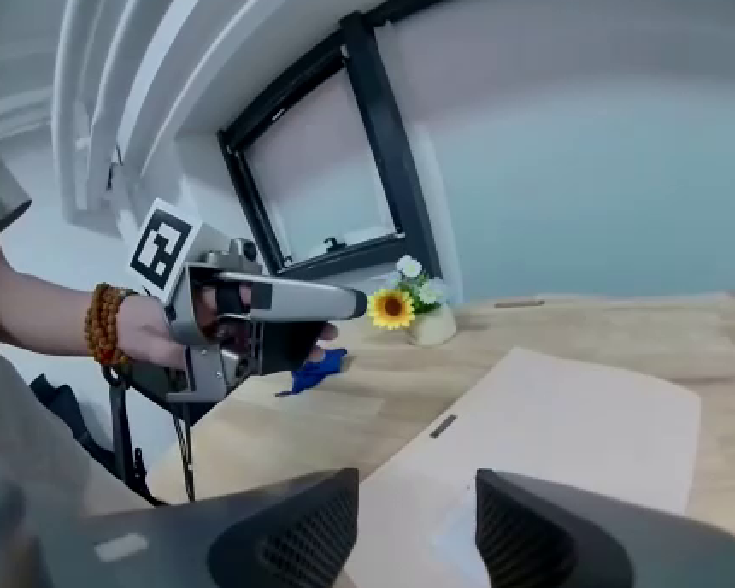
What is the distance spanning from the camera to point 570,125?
0.601m

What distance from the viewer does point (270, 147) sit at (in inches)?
48.41

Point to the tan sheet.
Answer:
[588, 411]

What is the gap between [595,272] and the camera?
0.703m

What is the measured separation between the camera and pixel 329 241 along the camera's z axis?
4.117ft

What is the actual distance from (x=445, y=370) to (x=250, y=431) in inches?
16.22

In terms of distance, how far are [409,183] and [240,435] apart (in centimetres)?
88.9

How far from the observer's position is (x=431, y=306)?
1.632 ft

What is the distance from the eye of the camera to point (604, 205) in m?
0.620

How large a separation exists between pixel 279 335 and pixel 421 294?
0.269m

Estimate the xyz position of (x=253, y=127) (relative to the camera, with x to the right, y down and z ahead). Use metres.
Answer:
(-0.561, -0.808, 1.158)

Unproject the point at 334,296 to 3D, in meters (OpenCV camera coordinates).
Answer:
(-0.024, 0.002, 0.191)

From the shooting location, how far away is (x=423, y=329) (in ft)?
1.682

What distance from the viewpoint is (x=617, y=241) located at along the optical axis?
625 millimetres

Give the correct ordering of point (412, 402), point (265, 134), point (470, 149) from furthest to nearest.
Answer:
point (265, 134)
point (470, 149)
point (412, 402)

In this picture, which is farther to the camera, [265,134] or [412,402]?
[265,134]

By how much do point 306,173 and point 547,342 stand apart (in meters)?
1.194

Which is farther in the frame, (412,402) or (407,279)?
(407,279)
